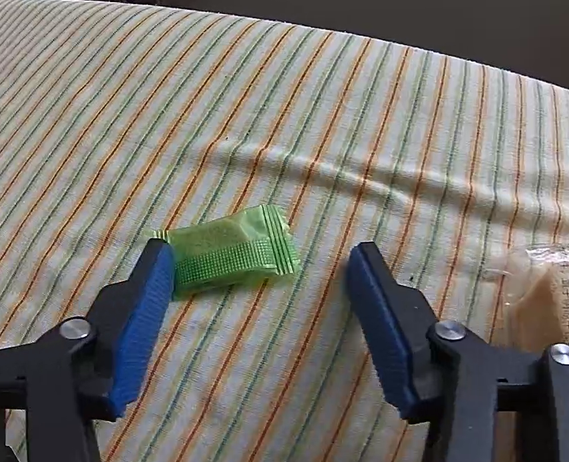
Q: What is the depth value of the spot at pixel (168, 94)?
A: 6.3 in
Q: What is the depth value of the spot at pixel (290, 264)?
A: 5.0 in
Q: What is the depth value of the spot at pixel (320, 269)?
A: 5.0 in
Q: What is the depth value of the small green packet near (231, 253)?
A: 5.0 in
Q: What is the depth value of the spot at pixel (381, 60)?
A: 6.5 in
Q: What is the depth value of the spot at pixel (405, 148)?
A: 5.7 in
